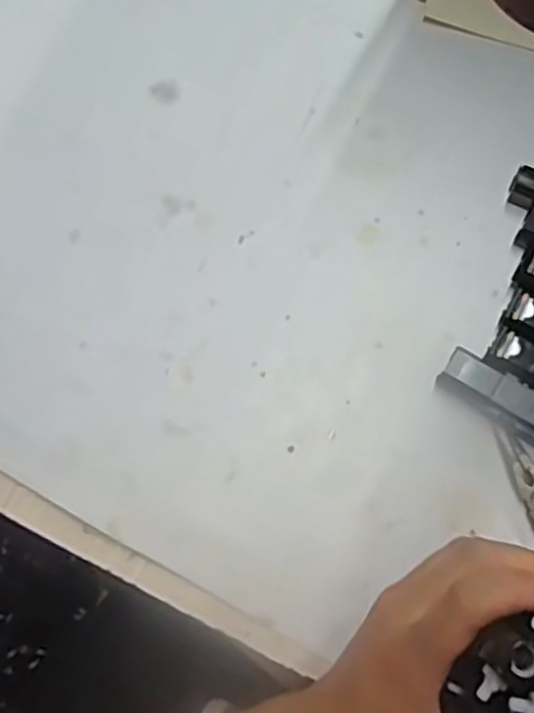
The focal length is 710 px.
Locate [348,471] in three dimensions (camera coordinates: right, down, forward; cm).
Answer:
(4.3, 5.9, 37.7)

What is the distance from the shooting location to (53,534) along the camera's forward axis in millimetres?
390

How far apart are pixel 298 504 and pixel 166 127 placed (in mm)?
234

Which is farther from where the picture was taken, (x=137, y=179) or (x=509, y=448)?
(x=137, y=179)

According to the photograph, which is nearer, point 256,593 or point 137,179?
point 256,593

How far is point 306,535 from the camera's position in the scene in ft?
1.224

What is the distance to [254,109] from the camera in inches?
16.73

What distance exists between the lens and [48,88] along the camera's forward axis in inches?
17.35

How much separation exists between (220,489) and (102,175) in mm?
197

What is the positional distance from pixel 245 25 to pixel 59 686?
0.895 m

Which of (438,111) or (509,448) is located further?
(438,111)

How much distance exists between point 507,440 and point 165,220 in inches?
8.92

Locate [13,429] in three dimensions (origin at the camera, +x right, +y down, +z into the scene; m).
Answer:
(-0.133, 0.037, 0.401)

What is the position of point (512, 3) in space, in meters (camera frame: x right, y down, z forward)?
(0.153, -0.221, 0.412)

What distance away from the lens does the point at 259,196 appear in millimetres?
412

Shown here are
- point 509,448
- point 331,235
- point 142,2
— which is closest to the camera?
point 509,448

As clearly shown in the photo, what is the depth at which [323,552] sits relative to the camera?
37.0 centimetres

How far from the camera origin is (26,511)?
1.291ft

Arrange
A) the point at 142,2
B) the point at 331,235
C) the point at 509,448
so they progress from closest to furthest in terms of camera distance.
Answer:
1. the point at 509,448
2. the point at 331,235
3. the point at 142,2

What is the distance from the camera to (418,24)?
42.3cm

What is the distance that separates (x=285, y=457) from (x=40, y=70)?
282mm

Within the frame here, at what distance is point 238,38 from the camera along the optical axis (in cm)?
43.6

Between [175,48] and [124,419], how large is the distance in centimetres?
23.1
